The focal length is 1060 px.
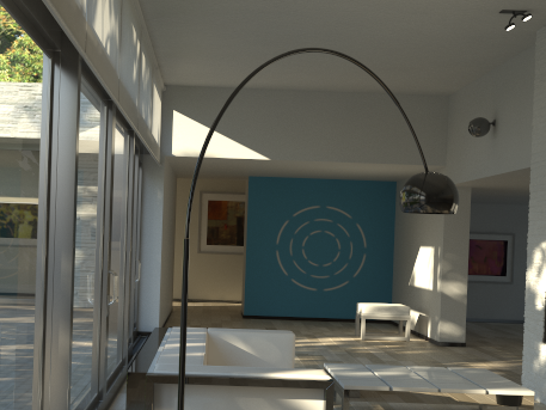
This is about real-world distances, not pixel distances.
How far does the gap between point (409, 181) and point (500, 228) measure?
42.5ft

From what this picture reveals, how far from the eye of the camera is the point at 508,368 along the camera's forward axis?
10.8 metres

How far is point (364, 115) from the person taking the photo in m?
13.0

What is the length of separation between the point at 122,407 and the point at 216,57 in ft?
15.0

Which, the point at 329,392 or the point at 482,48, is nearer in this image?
the point at 329,392

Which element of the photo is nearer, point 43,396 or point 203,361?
point 203,361

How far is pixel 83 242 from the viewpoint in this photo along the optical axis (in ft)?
19.5

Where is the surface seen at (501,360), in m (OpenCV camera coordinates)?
(2.48, 1.70, 11.62)

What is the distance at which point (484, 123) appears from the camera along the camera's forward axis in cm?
1080

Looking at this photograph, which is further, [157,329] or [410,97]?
[410,97]

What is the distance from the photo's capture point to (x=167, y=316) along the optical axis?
15.4 m

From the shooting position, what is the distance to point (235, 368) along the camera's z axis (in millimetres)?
4537

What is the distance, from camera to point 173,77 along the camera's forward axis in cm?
1221

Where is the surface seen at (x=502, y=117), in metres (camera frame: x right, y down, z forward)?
(2.26, -0.85, 10.64)

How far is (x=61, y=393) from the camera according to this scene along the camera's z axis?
16.9 feet

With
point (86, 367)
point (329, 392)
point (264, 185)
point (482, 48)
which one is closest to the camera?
point (329, 392)

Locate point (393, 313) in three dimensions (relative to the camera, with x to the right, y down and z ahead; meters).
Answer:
(1.53, 1.38, 13.48)

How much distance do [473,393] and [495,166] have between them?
14.5ft

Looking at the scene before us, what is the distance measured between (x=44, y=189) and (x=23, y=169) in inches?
23.7

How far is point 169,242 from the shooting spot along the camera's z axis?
15.1 metres

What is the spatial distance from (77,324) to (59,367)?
2.09 ft

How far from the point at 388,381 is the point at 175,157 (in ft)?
21.6

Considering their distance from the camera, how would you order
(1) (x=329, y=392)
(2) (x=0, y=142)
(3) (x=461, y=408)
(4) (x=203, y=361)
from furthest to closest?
(3) (x=461, y=408) → (4) (x=203, y=361) → (1) (x=329, y=392) → (2) (x=0, y=142)
